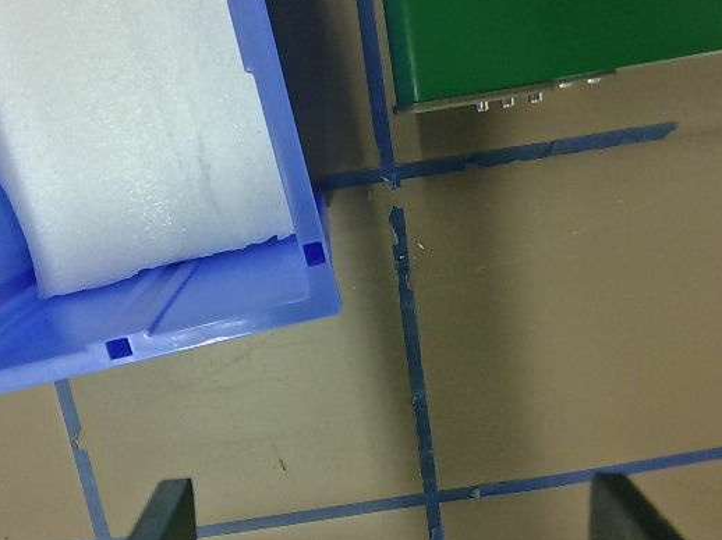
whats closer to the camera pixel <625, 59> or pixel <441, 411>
Pixel <625, 59>.
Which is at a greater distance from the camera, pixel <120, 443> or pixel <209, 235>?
Pixel <120, 443>.
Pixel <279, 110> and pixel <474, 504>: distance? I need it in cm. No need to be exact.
34 centimeters.
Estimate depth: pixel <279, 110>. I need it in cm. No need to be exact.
26 centimeters.
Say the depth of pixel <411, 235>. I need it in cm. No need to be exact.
42 centimeters.
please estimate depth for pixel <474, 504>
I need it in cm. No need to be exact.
47 centimeters.
